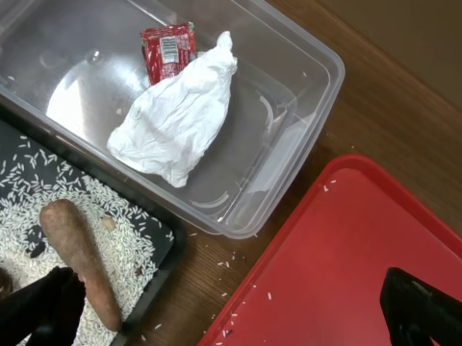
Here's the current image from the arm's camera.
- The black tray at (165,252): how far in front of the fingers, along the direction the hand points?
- 0.171 metres
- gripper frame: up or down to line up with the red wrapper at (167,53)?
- up
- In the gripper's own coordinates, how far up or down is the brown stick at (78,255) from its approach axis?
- down 0.107 metres
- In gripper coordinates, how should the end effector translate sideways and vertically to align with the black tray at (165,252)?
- left 0.066 metres / down 0.132 metres
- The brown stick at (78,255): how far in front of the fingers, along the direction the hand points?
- 0.137 metres
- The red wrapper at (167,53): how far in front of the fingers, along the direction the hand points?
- 0.267 metres
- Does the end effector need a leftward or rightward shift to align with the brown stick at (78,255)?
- left
